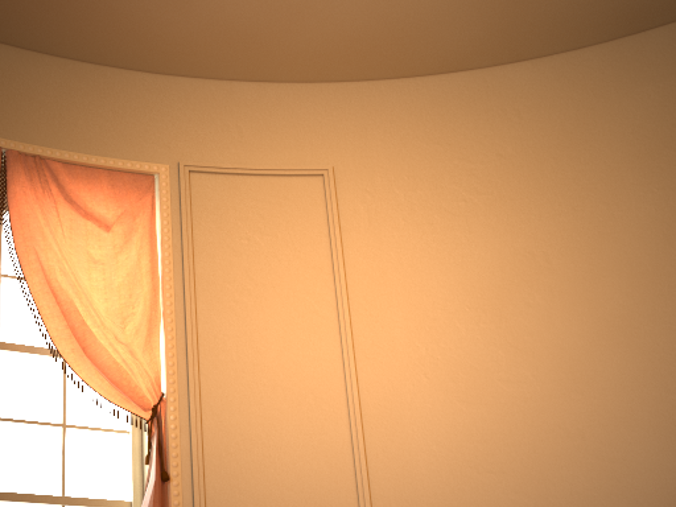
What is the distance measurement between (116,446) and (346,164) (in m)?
1.65

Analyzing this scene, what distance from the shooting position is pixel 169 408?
15.2 feet

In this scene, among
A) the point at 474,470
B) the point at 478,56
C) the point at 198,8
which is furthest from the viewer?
the point at 478,56

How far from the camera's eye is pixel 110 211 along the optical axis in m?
5.00

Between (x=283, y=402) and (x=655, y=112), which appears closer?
(x=283, y=402)

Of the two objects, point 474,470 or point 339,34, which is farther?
point 339,34

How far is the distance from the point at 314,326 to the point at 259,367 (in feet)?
1.02

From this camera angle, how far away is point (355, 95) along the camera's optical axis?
5567mm

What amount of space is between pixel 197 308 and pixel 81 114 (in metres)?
1.03

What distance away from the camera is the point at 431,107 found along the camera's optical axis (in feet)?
18.2

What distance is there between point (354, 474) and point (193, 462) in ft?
2.13

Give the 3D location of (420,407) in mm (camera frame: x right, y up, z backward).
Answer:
(341, -637, -4829)

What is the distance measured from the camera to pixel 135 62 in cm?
532

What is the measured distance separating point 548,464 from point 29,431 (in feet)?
6.78

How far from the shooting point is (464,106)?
5.53 m

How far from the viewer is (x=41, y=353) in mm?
4742

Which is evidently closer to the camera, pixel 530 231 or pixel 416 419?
pixel 416 419

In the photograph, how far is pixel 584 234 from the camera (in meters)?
5.13

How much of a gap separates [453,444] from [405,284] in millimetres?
750

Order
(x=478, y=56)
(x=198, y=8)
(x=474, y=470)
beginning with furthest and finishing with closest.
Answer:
(x=478, y=56)
(x=198, y=8)
(x=474, y=470)

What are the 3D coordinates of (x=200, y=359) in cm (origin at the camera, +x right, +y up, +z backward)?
(-57, -44, -478)

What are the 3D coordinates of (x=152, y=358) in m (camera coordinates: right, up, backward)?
(-0.75, -0.43, -4.73)

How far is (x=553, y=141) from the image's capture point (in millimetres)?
5367
